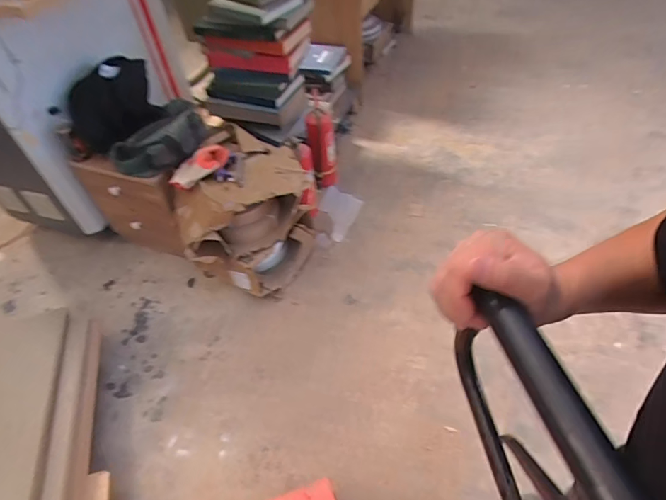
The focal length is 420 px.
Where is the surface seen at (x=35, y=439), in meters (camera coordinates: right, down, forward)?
(-0.860, 0.548, 1.204)

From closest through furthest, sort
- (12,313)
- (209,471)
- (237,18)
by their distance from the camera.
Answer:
(209,471), (237,18), (12,313)

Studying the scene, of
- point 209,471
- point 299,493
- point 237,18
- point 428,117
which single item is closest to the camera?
point 299,493

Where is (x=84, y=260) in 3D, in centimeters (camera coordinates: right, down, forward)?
(-109.8, 4.6, 184.1)

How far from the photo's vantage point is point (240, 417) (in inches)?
56.27

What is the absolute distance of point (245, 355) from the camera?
5.170 feet

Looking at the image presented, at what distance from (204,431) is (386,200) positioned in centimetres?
129.8

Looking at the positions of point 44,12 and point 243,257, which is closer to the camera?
point 44,12

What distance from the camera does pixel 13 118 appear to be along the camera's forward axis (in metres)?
1.340

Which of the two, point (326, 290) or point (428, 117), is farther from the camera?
point (428, 117)

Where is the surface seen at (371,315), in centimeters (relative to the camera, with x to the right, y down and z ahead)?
(15.6, 26.1, 166.1)

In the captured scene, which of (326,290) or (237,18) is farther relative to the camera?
(326,290)

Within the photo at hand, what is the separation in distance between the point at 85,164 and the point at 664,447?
5.563 ft

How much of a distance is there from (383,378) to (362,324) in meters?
0.229

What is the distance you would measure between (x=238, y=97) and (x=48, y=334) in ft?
3.813

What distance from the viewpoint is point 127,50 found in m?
1.527

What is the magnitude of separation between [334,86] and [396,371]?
1.486 m

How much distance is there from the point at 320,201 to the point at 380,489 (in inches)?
50.28

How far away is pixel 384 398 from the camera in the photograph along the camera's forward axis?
4.777ft

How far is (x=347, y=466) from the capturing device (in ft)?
4.326

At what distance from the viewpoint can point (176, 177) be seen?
1.447 metres

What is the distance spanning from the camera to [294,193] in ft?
5.251

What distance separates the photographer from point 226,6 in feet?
4.786
